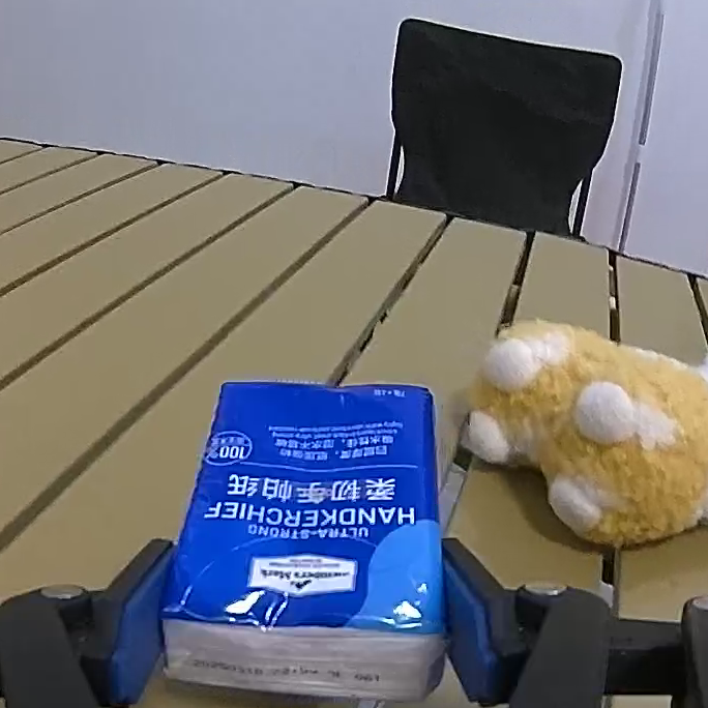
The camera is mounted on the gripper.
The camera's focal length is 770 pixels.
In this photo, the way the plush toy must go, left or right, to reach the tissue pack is left.
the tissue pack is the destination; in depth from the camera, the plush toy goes closer
